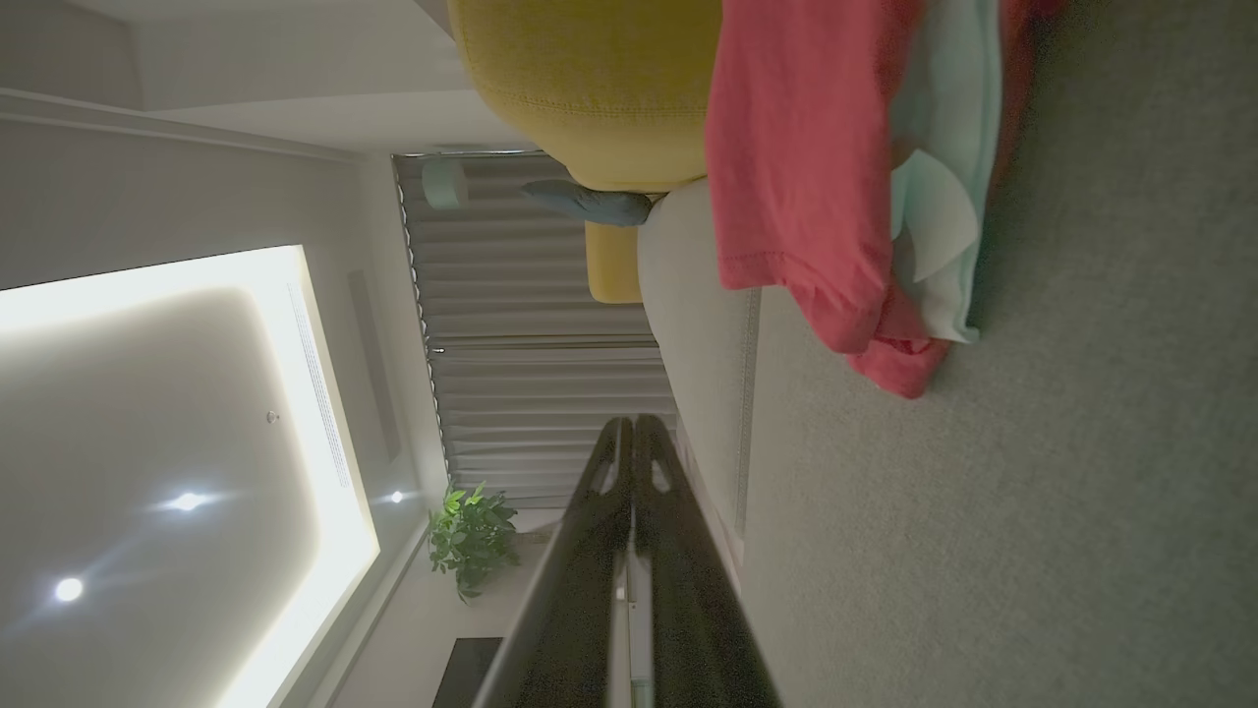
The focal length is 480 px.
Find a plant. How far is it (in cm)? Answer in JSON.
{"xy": [469, 527], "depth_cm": 356.9}
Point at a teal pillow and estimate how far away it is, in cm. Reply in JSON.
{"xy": [604, 207], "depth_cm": 181.5}
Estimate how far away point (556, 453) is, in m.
4.366
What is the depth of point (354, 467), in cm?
303.5
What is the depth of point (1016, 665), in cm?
14.9
